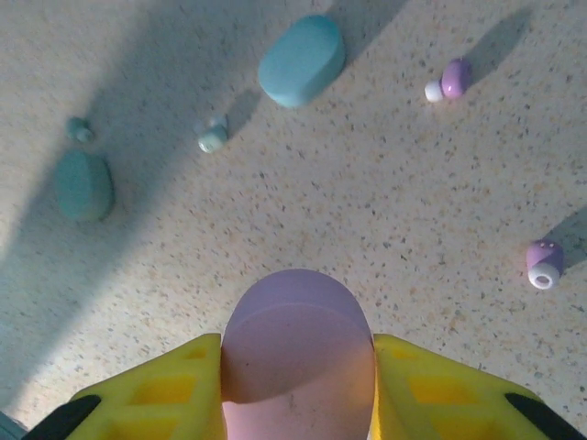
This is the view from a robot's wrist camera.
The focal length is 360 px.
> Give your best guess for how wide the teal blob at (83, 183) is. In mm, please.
About 45 millimeters.
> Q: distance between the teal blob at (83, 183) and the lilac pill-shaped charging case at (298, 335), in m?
Roughly 0.268 meters in a straight line.
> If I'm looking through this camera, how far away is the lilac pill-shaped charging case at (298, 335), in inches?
Depth: 3.2 inches.
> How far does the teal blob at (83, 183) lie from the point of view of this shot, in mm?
About 282 millimeters from the camera.
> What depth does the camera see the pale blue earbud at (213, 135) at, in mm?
It's 254 millimeters away.
